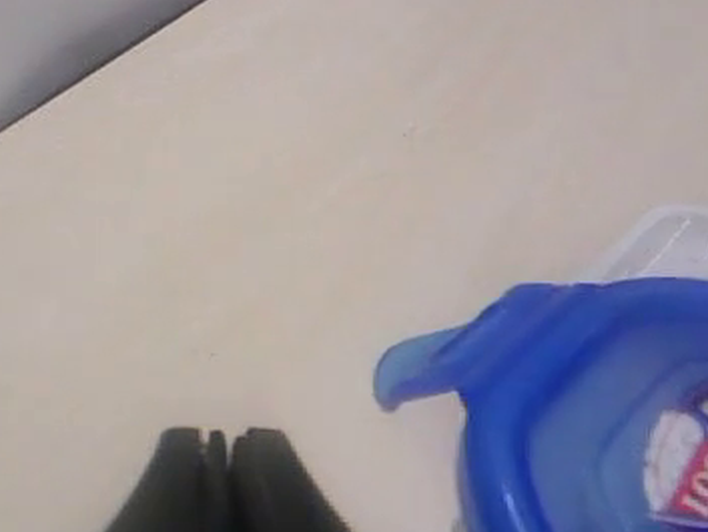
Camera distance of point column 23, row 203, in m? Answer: 0.438 m, roughly.
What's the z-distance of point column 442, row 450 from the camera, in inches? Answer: Somewhere near 14.3 in.
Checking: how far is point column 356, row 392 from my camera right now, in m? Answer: It's about 0.379 m away.
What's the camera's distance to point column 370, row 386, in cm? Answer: I'd estimate 38.3 cm.
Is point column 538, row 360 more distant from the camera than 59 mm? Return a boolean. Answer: True
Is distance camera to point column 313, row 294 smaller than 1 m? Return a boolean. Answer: True
